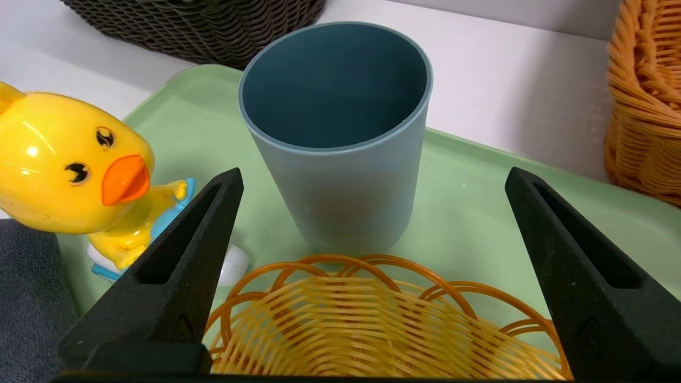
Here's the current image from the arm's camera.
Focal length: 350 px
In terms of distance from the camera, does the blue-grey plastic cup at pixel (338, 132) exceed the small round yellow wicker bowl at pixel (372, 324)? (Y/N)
Y.

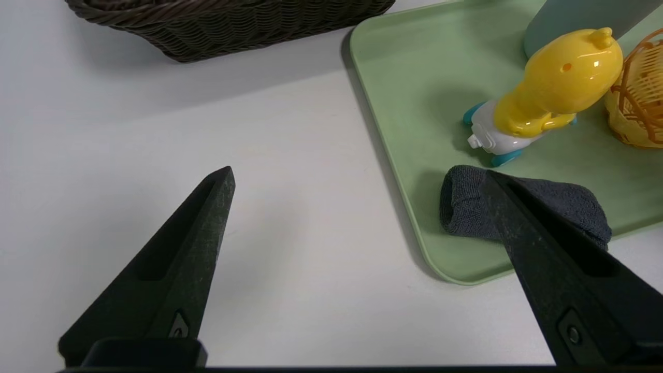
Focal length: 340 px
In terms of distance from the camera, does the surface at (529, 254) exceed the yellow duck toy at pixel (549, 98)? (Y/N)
N.

